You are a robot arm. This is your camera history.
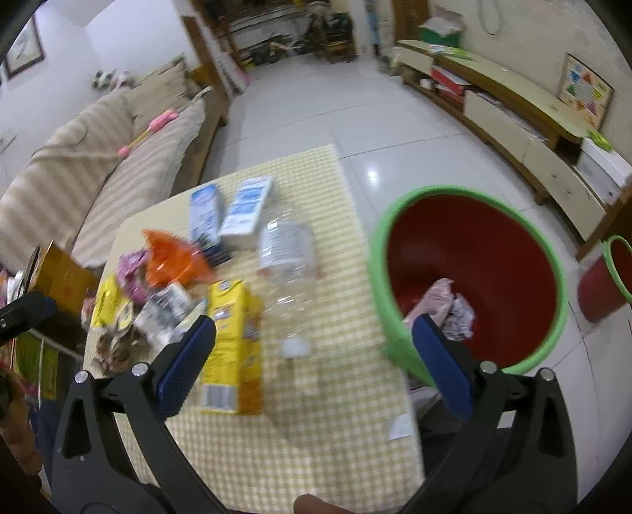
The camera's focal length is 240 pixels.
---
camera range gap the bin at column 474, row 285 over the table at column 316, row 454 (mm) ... 181
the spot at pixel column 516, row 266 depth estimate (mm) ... 256
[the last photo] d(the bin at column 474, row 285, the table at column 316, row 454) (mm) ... 352
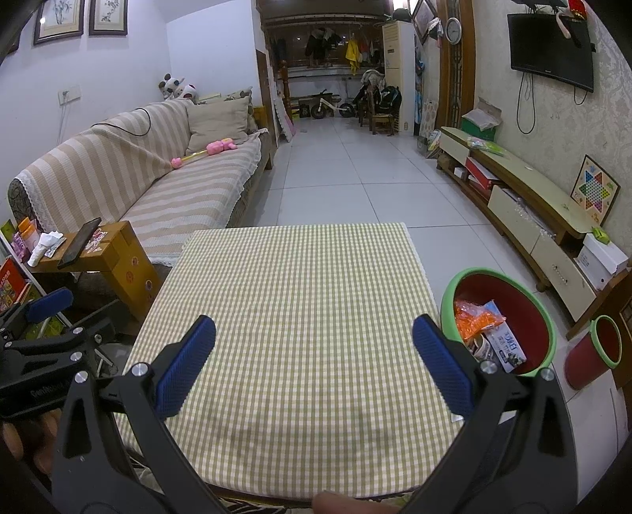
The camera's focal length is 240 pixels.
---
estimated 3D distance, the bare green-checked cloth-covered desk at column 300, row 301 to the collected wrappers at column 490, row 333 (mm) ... 363
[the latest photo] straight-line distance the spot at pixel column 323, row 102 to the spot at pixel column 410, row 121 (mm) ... 1875
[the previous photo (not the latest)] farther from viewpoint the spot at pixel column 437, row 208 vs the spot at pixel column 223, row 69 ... spot at pixel column 223, row 69
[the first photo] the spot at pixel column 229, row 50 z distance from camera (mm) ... 2484
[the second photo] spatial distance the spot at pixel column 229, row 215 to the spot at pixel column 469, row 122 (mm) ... 1986
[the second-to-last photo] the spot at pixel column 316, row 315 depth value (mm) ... 254
